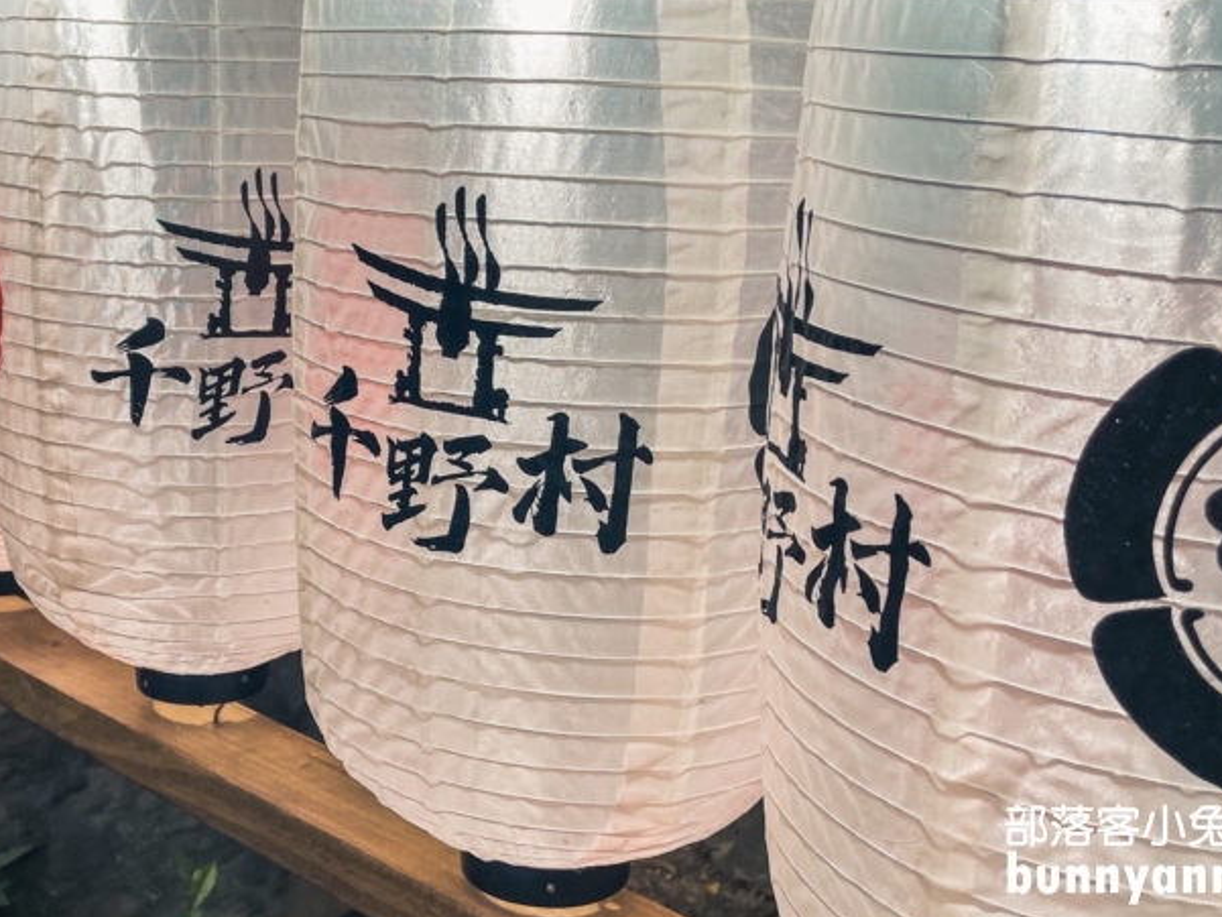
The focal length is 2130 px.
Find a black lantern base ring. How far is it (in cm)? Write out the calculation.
Pixel: (545, 885)
Edge pixels: (464, 879), (625, 887)
Size in the image = √((625 − 464)² + (887 − 879)²) = 161 px
Physical size ≈ 8.3 cm
Distance = focal length × physical size ÷ size in the image = 2130 × 8.3 ÷ 161 = 109.8 cm
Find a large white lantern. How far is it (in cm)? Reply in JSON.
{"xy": [545, 301], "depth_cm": 93.0}
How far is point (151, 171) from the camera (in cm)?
114.0
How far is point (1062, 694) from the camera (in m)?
0.77
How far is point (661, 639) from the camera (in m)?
0.97
